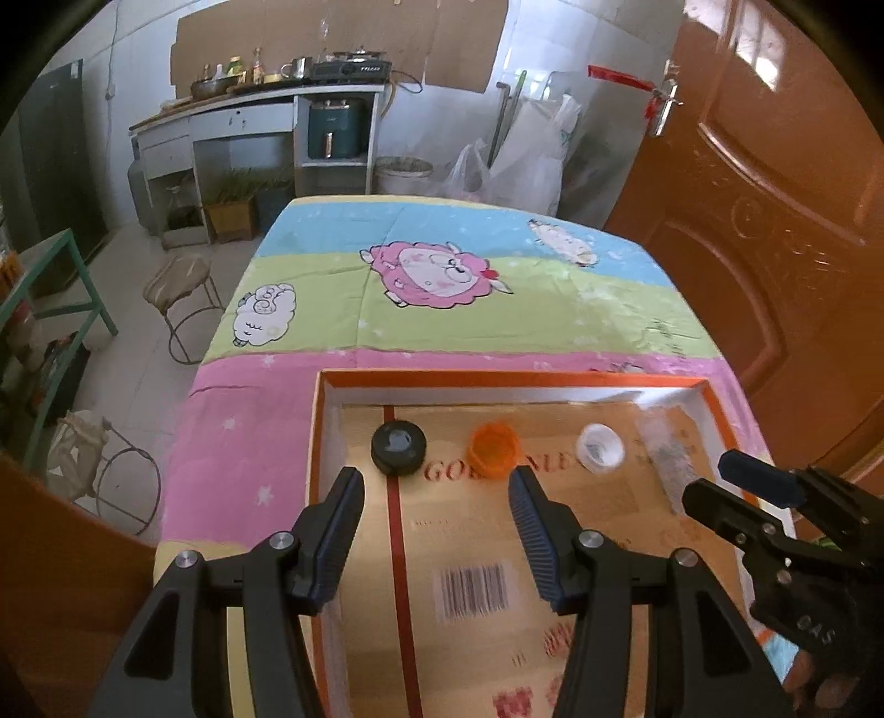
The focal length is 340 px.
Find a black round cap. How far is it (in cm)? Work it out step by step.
Pixel: (397, 442)
Opposite edges: (371, 447), (426, 447)
Span in the image = 426 − 371 = 55 px
True span ≈ 2.9 cm
Distance = focal length × true span / span in the image = 340 × 2.9 / 55 = 17.9 cm
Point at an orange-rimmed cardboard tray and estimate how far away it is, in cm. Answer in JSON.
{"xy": [437, 622], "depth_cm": 13.1}
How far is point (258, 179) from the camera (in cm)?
125.4
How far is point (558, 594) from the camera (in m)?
0.064
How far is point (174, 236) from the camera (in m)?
1.239
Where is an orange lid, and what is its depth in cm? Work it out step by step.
Pixel: (495, 449)
Opposite edges: (469, 442), (519, 457)
Span in the image = √((519 − 469)² + (457 − 442)²) = 52 px
True span ≈ 2.9 cm
Distance = focal length × true span / span in the image = 340 × 2.9 / 52 = 19.0 cm
